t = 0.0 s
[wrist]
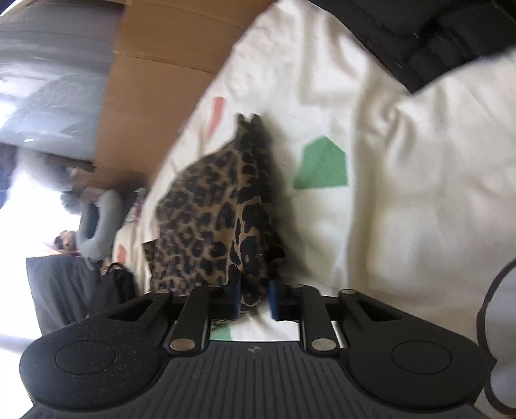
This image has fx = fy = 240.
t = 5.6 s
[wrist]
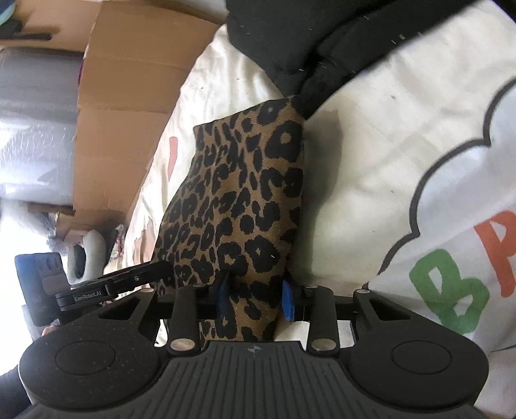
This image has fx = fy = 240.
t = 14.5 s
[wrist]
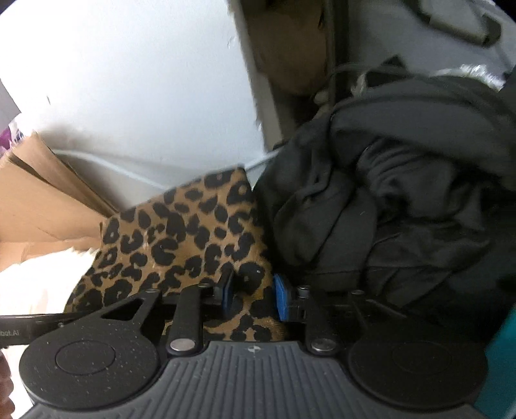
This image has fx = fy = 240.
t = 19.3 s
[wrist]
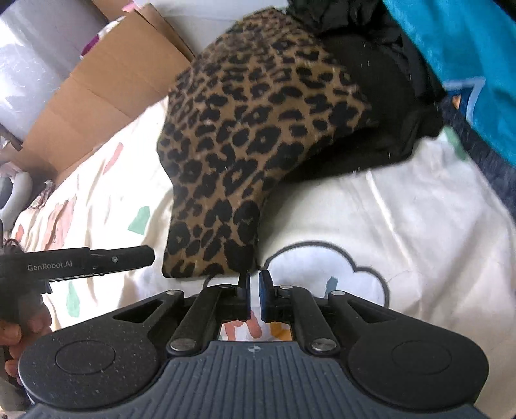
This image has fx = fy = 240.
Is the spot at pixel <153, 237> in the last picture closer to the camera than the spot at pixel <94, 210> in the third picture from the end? Yes.
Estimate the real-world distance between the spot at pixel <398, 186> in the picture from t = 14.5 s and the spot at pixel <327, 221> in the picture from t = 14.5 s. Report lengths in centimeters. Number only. 7.1
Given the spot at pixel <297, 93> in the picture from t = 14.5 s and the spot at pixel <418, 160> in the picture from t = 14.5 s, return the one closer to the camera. spot at pixel <418, 160> in the picture from t = 14.5 s
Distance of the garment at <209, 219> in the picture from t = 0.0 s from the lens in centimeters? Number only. 23.9
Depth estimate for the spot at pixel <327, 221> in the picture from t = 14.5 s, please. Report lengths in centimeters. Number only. 18.3
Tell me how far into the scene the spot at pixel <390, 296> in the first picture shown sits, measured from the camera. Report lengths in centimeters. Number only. 10.6
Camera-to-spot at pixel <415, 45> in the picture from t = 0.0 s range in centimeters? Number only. 9.0
